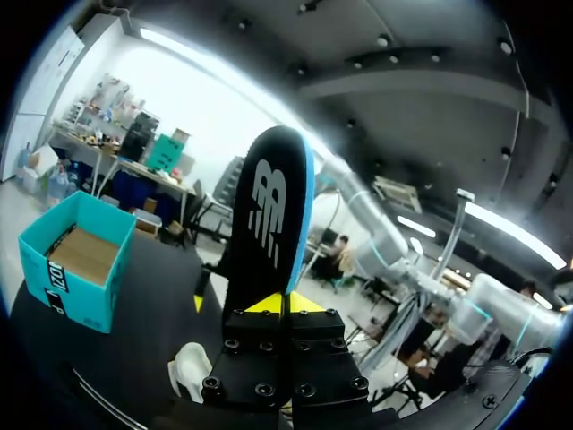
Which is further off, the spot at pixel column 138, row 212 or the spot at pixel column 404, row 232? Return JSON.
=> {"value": "spot at pixel column 404, row 232"}
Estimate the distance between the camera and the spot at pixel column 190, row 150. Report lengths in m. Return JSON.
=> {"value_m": 2.56}
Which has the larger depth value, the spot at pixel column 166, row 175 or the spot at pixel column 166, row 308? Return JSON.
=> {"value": "spot at pixel column 166, row 175"}
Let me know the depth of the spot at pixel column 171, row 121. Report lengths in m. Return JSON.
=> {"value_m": 2.21}
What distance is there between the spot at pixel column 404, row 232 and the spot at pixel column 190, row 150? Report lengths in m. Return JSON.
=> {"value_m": 6.15}
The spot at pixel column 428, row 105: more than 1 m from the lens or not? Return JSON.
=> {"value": true}
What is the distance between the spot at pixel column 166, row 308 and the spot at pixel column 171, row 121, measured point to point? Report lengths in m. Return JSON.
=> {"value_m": 2.87}
